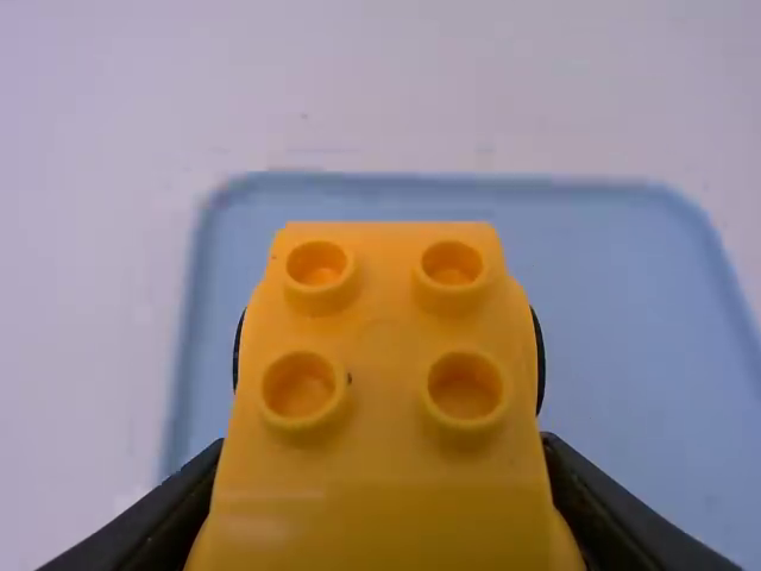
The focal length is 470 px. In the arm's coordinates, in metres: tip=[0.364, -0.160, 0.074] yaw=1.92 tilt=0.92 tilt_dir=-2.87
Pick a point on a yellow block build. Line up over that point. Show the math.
Yellow block build: pixel (377, 400)
Going straight down, the gripper lands at: (385, 462)
Error right in the picture ≈ -0.005 m
Error up in the picture ≈ 0.005 m
Picture right, in the arm's axes = (cos(yaw), sin(yaw)) = (cos(1.92), sin(1.92)) = (-0.342, 0.940)
Picture up, in the arm's axes = (-sin(yaw), cos(yaw)) = (-0.940, -0.342)
Move = error right × picture right + error up × picture up = -0.005 × (-0.342, 0.940) + 0.005 × (-0.940, -0.342) = (-0.003, -0.006) m
Goal = tip + move = (0.364, -0.160) + (-0.003, -0.006) = (0.361, -0.166) m
Length of the move = √((-0.003)² + (-0.006)²) = 0.007 m
Lined up before the move (within 0.02 m)? 0.007 < 0.02, so yes
